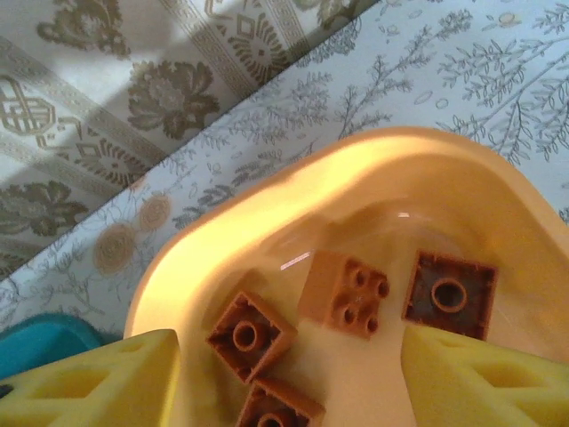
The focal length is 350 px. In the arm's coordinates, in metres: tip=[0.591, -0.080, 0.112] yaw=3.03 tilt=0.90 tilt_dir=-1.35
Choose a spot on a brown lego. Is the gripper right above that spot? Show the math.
Brown lego: pixel (344, 291)
Where the gripper would land: (357, 350)
Offset right in the picture ~ 0.000 m
Offset up in the picture ~ 0.024 m
Picture right, in the arm's axes = (cos(yaw), sin(yaw)) = (cos(3.03), sin(3.03)) = (-0.994, 0.111)
Picture up, in the arm's axes = (-sin(yaw), cos(yaw)) = (-0.111, -0.994)
Move = offset right * picture right + offset up * picture up = 0.000 * (-0.994, 0.111) + 0.024 * (-0.111, -0.994) = (-0.003, -0.024) m
Target = tip + move = (0.591, -0.080) + (-0.003, -0.024) = (0.588, -0.104) m
Distance to move = sqrt((-0.003)**2 + (-0.024)**2) = 0.024 m
Lined up (within 0.02 m)? 0.024 >= 0.02, so no
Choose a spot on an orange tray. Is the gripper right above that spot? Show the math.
Orange tray: pixel (380, 196)
Where the gripper would land: (357, 350)
Offset right in the picture ~ 0.022 m
Offset up in the picture ~ 0.066 m
Picture right, in the arm's axes = (cos(yaw), sin(yaw)) = (cos(3.03), sin(3.03)) = (-0.994, 0.111)
Picture up, in the arm's axes = (-sin(yaw), cos(yaw)) = (-0.111, -0.994)
Move = offset right * picture right + offset up * picture up = 0.022 * (-0.994, 0.111) + 0.066 * (-0.111, -0.994) = (-0.029, -0.063) m
Target = tip + move = (0.591, -0.080) + (-0.029, -0.063) = (0.562, -0.143) m
Distance to move = sqrt((-0.029)**2 + (-0.063)**2) = 0.069 m
Lined up (within 0.02 m)? 0.069 >= 0.02, so no
